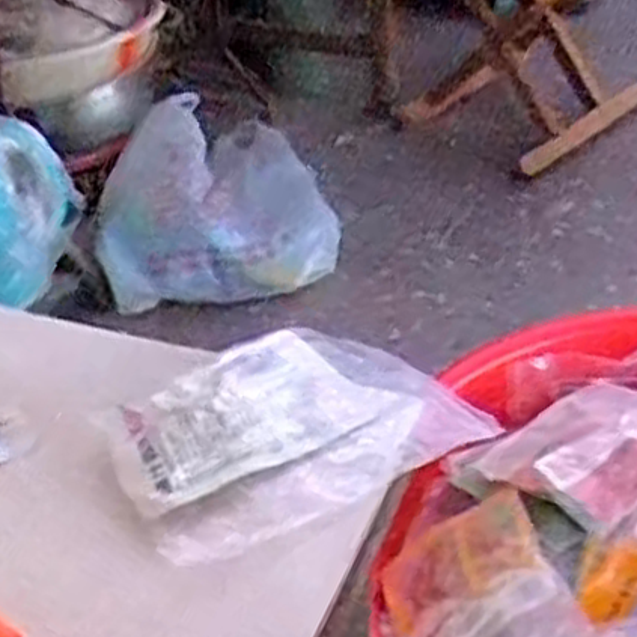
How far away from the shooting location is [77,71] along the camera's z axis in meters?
1.35

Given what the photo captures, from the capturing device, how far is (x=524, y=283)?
1.44 m

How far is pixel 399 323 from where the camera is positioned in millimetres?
1461

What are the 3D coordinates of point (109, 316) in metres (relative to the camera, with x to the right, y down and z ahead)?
(-0.270, -0.002, 1.378)

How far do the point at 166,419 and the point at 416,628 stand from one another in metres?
0.36

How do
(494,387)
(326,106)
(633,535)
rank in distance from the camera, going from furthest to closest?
(326,106), (494,387), (633,535)

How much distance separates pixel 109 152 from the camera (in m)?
1.42

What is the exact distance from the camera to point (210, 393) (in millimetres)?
559

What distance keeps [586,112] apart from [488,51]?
0.18 meters

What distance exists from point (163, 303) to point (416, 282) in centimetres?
34.0

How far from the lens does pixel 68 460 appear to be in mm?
548

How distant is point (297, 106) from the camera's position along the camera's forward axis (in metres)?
1.72

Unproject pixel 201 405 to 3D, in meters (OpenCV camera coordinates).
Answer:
(-0.061, 0.045, 0.553)

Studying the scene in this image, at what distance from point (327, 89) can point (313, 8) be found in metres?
0.18

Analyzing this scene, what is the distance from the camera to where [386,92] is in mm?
1646

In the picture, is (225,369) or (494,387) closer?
(225,369)

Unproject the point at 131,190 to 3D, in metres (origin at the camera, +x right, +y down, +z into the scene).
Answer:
(-0.250, -0.171, 1.435)

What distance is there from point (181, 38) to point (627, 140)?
0.70 m

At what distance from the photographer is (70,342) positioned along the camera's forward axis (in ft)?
2.06

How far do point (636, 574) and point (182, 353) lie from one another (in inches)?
16.21

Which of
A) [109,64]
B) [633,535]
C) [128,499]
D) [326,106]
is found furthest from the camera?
[326,106]

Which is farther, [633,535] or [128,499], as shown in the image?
[633,535]

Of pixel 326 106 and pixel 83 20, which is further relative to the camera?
pixel 326 106
